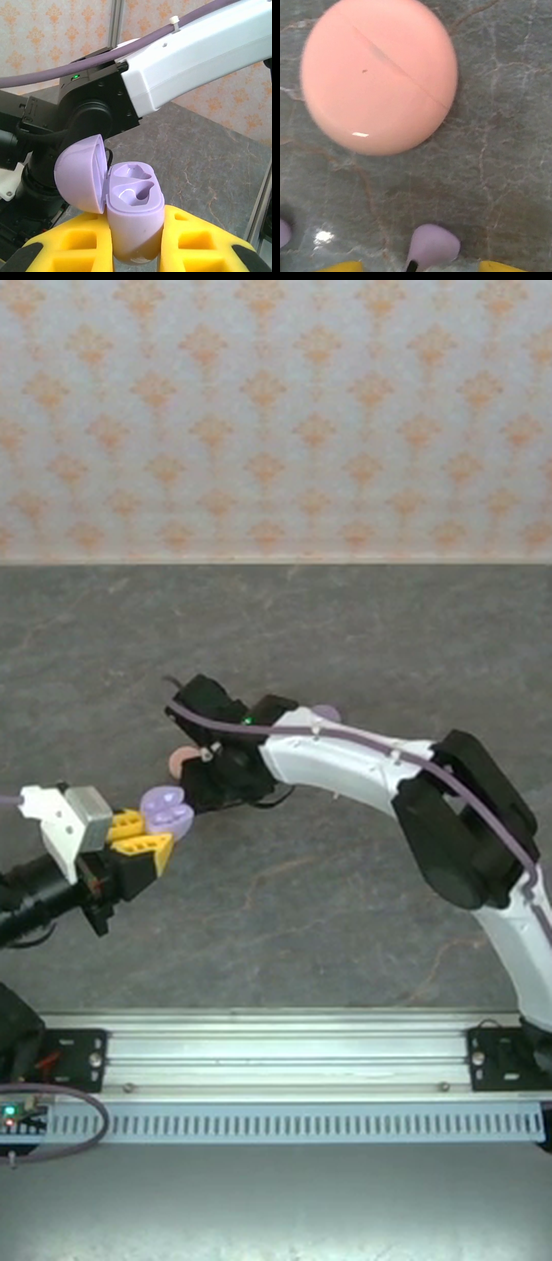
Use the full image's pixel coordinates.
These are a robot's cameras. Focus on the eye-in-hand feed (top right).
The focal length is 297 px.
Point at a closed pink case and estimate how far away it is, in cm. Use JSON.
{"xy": [379, 70], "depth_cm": 8.4}
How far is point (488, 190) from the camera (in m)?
0.102
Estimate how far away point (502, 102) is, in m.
0.098
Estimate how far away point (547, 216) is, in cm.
9.9
